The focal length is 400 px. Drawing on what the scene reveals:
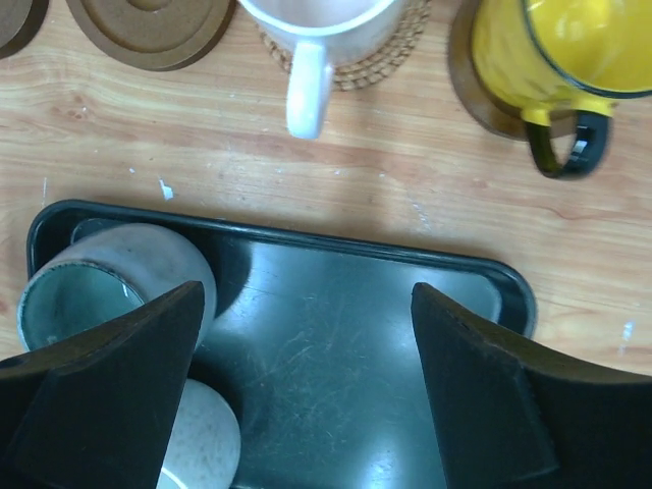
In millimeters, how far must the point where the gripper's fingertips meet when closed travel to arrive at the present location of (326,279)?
130

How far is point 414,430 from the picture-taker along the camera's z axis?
29.8 centimetres

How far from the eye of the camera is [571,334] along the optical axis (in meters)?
0.272

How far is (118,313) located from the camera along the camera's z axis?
0.959ft

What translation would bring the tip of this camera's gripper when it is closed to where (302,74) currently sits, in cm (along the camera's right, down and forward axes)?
(-0.3, -9.1, 2.1)

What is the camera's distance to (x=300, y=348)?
29.2cm

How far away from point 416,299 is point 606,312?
20.0cm

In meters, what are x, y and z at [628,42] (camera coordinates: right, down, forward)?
(0.158, -0.103, 0.203)

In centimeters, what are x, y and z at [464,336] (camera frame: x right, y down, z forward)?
(3.4, 2.3, 9.6)

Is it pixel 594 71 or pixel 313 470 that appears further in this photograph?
pixel 313 470

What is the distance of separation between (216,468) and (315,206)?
0.179 metres

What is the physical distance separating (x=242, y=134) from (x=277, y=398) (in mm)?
197

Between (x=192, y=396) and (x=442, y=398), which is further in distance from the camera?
(x=192, y=396)

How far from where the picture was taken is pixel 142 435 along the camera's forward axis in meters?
0.099

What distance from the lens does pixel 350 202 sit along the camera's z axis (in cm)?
26.6

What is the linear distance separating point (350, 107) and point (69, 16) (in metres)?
0.194

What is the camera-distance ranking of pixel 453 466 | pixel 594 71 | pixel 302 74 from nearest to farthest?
pixel 453 466 < pixel 302 74 < pixel 594 71

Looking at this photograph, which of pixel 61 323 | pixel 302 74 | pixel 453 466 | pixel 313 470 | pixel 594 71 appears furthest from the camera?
pixel 313 470

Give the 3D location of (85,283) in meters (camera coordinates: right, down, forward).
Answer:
(-0.159, 0.028, 0.262)

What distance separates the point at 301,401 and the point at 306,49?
244 mm

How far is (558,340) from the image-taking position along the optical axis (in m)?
0.273

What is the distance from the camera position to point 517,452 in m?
0.071

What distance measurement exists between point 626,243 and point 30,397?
1.023 ft

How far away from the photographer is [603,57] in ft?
0.712

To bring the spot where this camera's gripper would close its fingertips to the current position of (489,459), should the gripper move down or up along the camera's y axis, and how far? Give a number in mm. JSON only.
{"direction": "down", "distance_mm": 26}

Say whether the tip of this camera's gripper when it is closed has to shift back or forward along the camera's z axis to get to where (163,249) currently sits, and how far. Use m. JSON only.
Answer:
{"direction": "forward", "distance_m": 0.080}
